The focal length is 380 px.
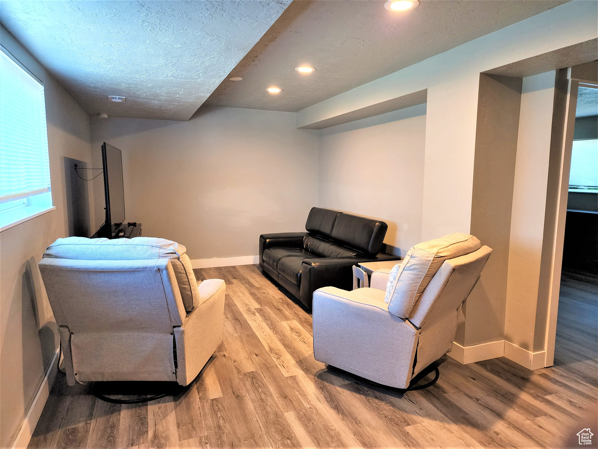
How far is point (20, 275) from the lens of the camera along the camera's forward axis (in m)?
1.98

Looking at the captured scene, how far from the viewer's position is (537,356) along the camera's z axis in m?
2.70

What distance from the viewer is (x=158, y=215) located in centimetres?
536

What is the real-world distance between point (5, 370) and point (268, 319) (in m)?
2.21

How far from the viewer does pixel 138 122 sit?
513 cm

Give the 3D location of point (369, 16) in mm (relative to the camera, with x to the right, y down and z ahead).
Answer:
(408, -1208, 2207)

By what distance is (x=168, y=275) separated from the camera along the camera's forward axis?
195cm

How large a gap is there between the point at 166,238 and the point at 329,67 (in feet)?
11.6

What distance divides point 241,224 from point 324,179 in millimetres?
1459

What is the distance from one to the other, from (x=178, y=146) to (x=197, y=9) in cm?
384

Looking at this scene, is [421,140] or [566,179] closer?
[566,179]

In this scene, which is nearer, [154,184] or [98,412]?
[98,412]

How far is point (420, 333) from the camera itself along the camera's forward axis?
7.18 feet

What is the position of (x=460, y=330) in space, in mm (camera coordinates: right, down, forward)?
(1186, 776, 2795)

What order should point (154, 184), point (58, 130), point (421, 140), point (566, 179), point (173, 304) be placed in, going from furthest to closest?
point (154, 184), point (421, 140), point (58, 130), point (566, 179), point (173, 304)

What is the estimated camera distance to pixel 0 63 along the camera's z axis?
188 centimetres

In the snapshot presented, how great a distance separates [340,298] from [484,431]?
41.1 inches

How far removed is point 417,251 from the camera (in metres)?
2.07

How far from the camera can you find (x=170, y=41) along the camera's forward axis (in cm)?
212

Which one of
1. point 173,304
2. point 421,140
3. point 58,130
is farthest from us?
point 421,140

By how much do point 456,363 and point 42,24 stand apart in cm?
328

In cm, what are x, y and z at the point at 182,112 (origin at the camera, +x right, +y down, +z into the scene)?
(-139, -133, 454)

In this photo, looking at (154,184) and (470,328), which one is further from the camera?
(154,184)
